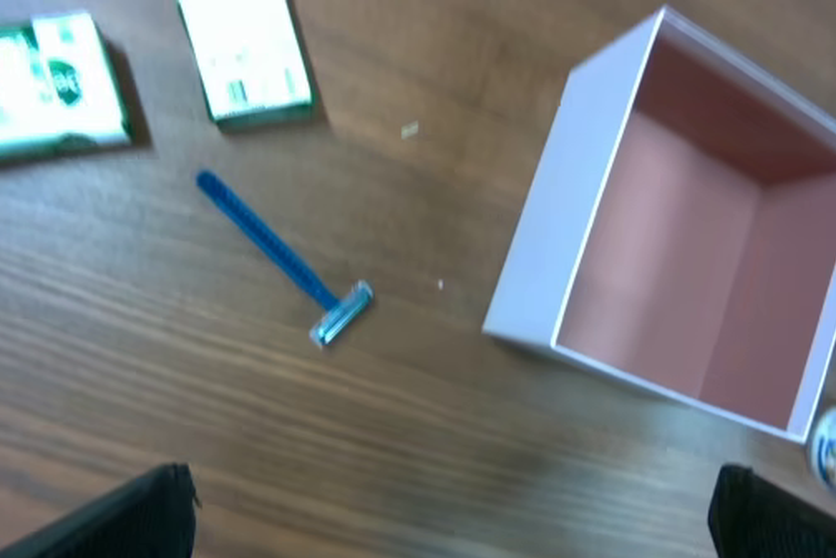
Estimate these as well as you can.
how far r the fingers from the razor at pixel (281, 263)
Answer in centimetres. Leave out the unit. 24.1
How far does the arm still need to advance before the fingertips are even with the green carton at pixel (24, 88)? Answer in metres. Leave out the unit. 0.196
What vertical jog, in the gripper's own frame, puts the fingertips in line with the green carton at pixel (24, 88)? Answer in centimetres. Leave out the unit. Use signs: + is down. -5.1
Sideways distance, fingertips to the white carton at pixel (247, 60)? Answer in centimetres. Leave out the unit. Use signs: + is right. -10.9
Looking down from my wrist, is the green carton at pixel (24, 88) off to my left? Yep.
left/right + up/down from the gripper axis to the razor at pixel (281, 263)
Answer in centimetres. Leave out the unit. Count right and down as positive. -9.9, 4.4
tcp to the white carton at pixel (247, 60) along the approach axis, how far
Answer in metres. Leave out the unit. 0.236
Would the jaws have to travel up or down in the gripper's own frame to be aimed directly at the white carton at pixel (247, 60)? up
